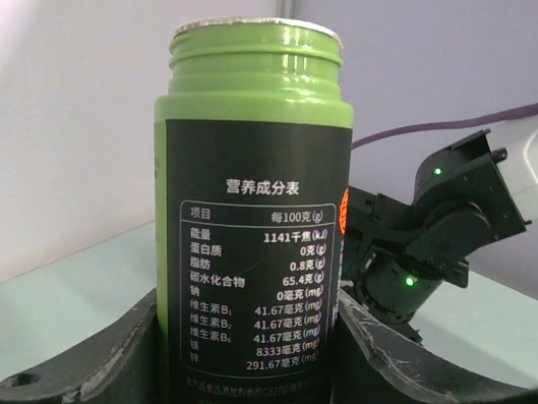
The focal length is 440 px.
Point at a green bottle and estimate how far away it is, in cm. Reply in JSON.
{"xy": [251, 112], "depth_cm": 8.7}
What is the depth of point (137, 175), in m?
0.743
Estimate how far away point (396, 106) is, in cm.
78.1
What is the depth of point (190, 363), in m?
0.102
